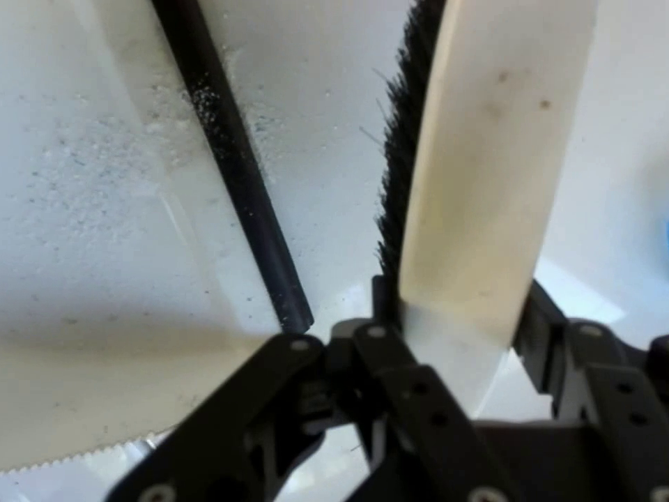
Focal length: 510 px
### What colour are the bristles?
Black

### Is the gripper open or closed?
The gripper is closed around something it is holding.

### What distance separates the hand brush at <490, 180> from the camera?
About 13.2cm.

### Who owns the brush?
I can't tell from the photo who owns it.

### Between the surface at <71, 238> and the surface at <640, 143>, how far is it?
About 30.6cm.

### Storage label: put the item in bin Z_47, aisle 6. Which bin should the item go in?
Bin Z_47

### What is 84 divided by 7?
84 divided by 7 is 12.

